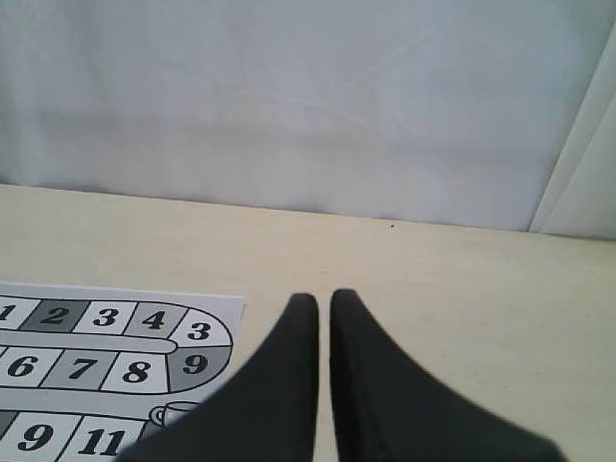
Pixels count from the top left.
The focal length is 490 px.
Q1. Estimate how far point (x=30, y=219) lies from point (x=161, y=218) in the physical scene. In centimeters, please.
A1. 16.1 centimeters

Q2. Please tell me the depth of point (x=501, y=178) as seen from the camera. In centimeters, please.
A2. 69.2 centimeters

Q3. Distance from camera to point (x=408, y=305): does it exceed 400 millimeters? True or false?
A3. True

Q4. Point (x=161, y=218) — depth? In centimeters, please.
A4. 66.8 centimeters

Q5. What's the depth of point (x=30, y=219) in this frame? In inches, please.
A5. 25.1 inches

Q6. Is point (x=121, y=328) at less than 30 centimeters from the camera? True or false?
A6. False

